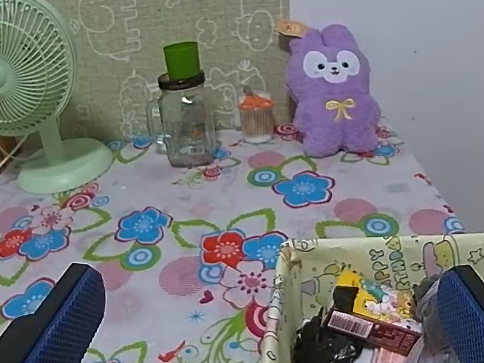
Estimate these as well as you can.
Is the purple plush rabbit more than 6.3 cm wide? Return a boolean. true
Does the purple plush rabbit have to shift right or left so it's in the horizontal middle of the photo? left
